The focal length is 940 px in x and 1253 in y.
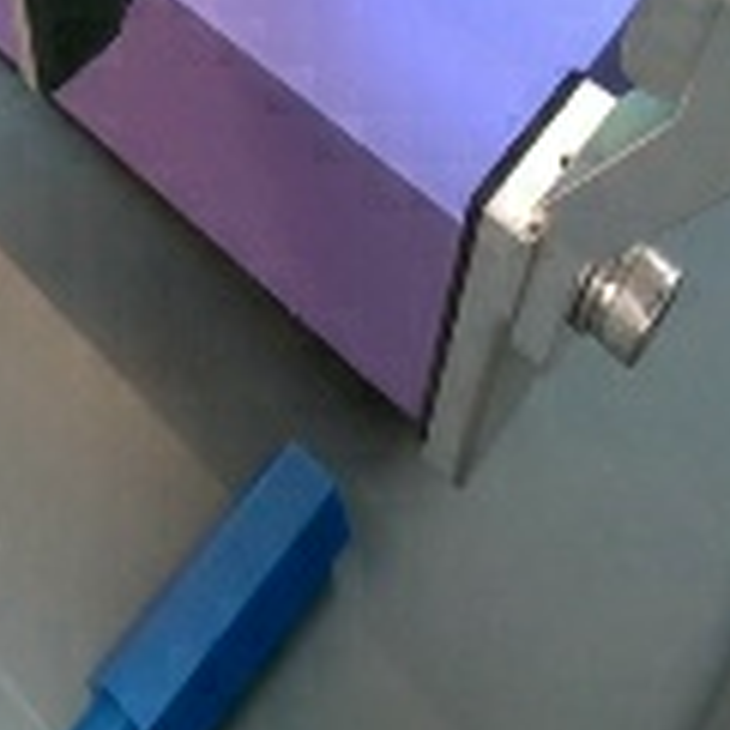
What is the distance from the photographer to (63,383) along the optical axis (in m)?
0.216

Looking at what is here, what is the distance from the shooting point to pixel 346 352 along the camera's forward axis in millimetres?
222

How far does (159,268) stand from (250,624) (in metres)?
0.085

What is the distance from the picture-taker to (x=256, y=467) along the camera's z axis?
214 mm

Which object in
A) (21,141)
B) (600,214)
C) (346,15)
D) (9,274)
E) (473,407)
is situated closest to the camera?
(600,214)

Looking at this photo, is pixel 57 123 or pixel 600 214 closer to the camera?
pixel 600 214

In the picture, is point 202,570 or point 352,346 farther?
point 352,346

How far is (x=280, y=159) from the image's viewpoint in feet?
0.670

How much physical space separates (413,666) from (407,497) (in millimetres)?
31

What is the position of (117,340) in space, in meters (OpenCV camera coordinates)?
(-0.060, -0.005, 0.224)

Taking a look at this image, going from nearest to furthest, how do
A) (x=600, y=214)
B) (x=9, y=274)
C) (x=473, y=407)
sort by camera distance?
1. (x=600, y=214)
2. (x=473, y=407)
3. (x=9, y=274)

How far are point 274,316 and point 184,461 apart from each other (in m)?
0.039

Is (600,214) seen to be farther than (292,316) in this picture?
No

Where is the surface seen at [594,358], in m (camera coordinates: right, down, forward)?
(0.055, -0.001, 0.243)

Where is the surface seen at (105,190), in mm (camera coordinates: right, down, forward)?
(-69, -35, 245)

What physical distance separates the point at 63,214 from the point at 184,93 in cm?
4.8

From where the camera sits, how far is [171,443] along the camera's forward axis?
213 mm

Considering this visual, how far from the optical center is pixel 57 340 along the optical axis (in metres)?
0.221

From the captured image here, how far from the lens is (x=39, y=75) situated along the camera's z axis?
165 millimetres

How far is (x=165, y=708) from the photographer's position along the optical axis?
0.165 m

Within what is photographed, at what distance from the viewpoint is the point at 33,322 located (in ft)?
0.729

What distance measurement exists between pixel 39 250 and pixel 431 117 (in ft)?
0.342

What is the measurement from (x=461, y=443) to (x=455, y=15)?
0.102 metres
